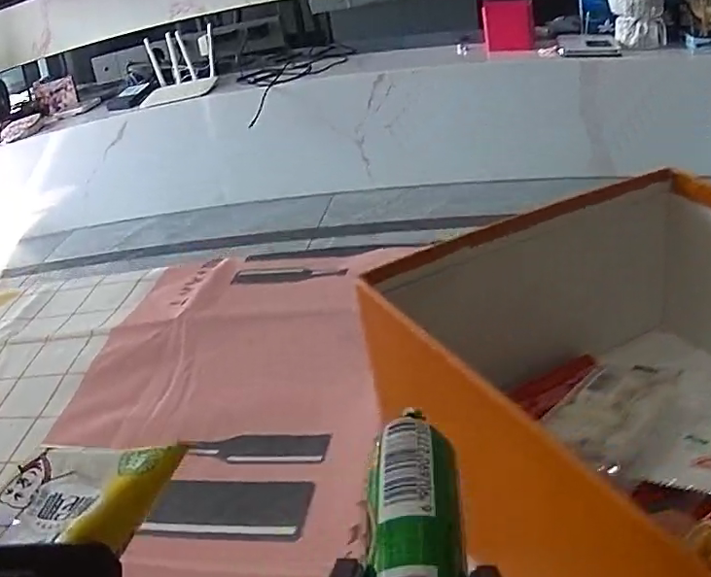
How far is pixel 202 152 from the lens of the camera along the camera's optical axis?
5.991ft

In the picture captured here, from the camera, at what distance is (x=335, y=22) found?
190.6 centimetres

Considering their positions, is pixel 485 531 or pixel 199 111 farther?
pixel 199 111

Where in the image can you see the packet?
(90, 498)

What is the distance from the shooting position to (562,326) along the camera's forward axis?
0.41 m

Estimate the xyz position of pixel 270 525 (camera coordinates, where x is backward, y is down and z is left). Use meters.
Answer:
(-0.360, 0.120, 0.045)

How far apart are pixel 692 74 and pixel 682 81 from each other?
3.0 cm

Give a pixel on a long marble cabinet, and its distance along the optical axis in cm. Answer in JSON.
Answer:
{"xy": [431, 124], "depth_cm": 170.6}

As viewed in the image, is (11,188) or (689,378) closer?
(689,378)

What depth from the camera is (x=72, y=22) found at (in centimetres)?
195.6

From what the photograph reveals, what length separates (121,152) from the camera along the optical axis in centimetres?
185.8

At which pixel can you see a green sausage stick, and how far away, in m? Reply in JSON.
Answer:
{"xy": [411, 561], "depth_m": 0.122}

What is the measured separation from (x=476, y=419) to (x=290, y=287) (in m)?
0.34

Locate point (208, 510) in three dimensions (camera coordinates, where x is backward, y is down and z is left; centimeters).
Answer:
(-37.8, 11.8, 8.1)

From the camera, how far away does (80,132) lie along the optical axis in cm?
184.5

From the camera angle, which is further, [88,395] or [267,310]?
[267,310]

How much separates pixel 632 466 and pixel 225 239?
1.48m

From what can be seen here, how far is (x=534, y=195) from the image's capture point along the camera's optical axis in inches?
64.80

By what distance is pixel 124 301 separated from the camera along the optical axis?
24.27 inches

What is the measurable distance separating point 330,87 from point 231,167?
1.081 ft
